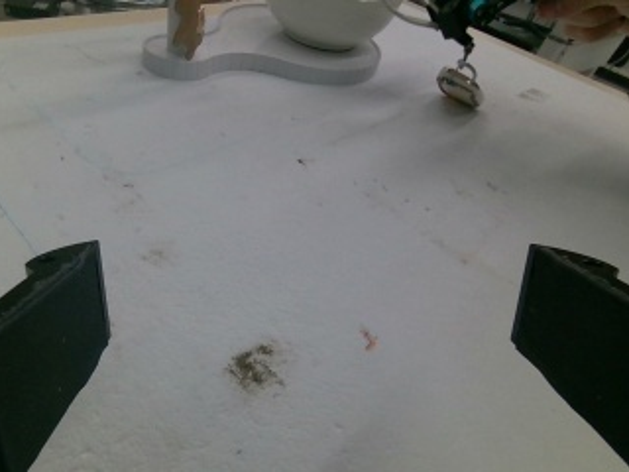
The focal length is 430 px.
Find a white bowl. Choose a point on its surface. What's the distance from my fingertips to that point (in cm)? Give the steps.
Where the fingertips would meet: pixel (303, 264), depth ≈ 11.4 cm
White bowl: pixel (329, 24), depth ≈ 37.9 cm
Forward = object depth − fingertip depth = 37.9 − 11.4 = 26.5 cm
Right of the fingertips ≈ 4.5 cm
Down from the fingertips ≈ -19.6 cm
Total distance = √(forward² + right² + down²) = √(26.5² + 4.5² + (-19.6)²) = 33.3 cm
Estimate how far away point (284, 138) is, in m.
0.310
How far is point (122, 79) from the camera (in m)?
0.328
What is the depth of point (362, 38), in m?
0.401
